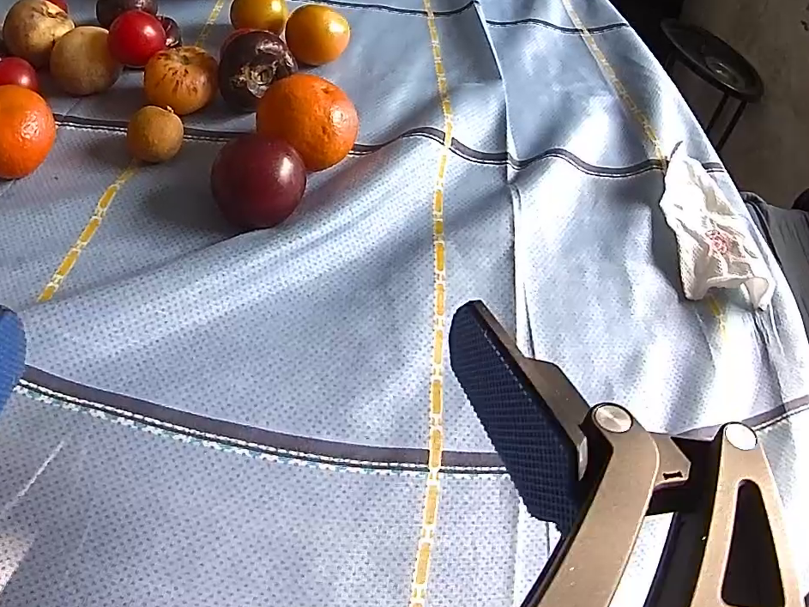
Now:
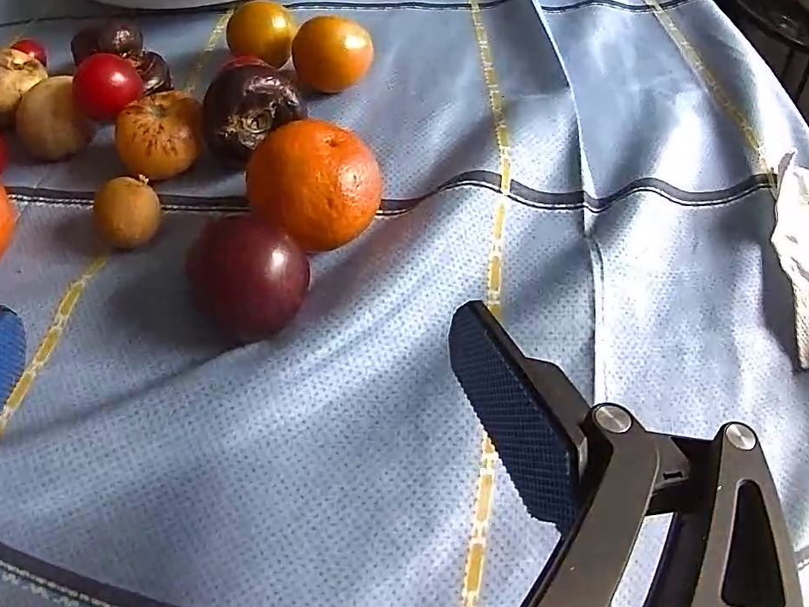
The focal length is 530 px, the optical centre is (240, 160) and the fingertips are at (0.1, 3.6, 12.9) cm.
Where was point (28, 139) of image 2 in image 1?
[61, 76]
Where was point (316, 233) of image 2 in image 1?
[311, 152]
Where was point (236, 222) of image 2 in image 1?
[256, 136]
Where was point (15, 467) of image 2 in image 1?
[67, 314]
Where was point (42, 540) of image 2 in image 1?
[99, 373]
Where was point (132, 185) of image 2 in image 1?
[162, 113]
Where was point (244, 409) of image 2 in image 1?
[257, 274]
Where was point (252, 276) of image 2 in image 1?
[266, 177]
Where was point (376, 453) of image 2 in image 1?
[357, 310]
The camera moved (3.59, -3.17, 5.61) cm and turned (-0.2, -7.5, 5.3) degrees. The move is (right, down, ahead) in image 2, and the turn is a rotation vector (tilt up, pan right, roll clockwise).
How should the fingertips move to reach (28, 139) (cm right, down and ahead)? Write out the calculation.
Same point in image 1: (61, 76)
Lens distortion: small
With the camera's turn undone = (61, 76) rotated by (0.2, 7.5, -5.3) degrees = (129, 90)
Parallax in x = 129 - 28 = 101 px
Pixels from centre = 129 - 240 = -111 px
Depth = (focal length × move right - pixels from centre × move ahead) / parallax = (530 × 3.59 - (-111) × 5.61) / 101 = (1902.7 - (-622.71)) / 101 = 2525.41 / 101 = 25.0 cm
Right of the camera ≈ -10.6 cm
Down from the camera ≈ -1.0 cm
From the fingertips = (right, down, depth) - fingertips = (-10.6, -1.0, 25.0) - (0.1, 3.6, 12.9) = (-10.7, -4.6, 12.1) cm
Between the fingers? no
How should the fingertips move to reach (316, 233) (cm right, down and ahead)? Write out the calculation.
Same point in image 1: (311, 152)
Lens distortion: small
With the camera's turn undone = (311, 152) rotated by (0.2, 7.5, -5.3) degrees = (382, 140)
Parallax in y = 140 - 233 = -93 px
Pixels from centre = 140 - 160 = -20 px
Depth = (focal length × move down - pixels from centre × move ahead) / parallax = (530 × (-3.17) - (-20) × 5.61) / (-93) = (-1680.1 - (-112.2)) / (-93) = -1567.9 / (-93) = 16.9 cm
Right of the camera = (x - centre x) × depth / focal length = (316 - 240) × 16.9 / 530 = 2.4 cm
Down from the camera = (y - centre y) × depth / focal length = (233 - 160) × 16.9 / 530 = 2.3 cm
From the fingertips = (right, down, depth) - fingertips = (2.4, 2.3, 16.9) - (0.1, 3.6, 12.9) = (2.3, -1.3, 4.0) cm
Between the fingers? no
